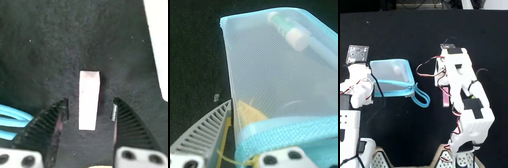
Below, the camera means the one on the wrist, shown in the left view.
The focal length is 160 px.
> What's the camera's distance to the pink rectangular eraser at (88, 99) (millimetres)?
I'd say 134 mm.
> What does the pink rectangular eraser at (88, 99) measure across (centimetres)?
roughly 1.6 cm
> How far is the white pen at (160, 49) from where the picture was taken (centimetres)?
10.8 cm or so.
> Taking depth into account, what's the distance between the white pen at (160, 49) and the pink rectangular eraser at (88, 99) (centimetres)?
Roughly 6.6 cm.
